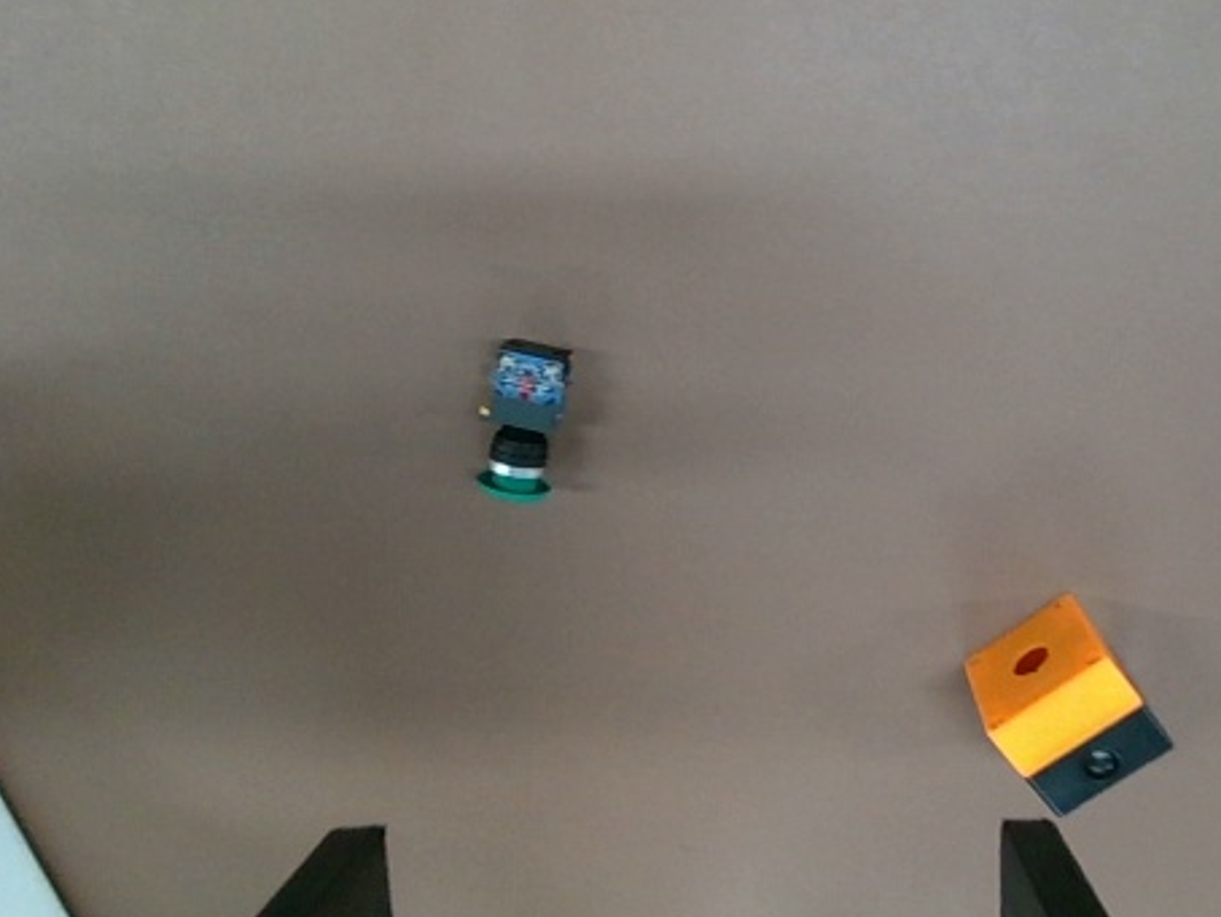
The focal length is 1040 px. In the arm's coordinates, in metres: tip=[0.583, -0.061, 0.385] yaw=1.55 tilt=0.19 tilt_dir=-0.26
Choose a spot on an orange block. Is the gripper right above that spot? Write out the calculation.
Orange block: pixel (1047, 684)
Going straight down, the gripper lands at: (769, 351)
Gap right in the image ≈ 0.140 m
Gap up in the image ≈ -0.159 m
Image right, in the arm's axes = (cos(yaw), sin(yaw)) = (cos(1.55), sin(1.55)) = (0.021, 1.000)
Image up, in the arm's axes = (-sin(yaw), cos(yaw)) = (-1.000, 0.021)
Move = gap right * image right + gap up * image up = 0.140 * (0.021, 1.000) + (-0.159) * (-1.000, 0.021) = (0.162, 0.137) m
Target = tip + move = (0.583, -0.061) + (0.162, 0.137) = (0.745, 0.076) m
Distance to move = sqrt(0.162^2 + 0.137^2) = 0.212 m
Lined up (within 0.02 m)? 0.212 >= 0.02, so no
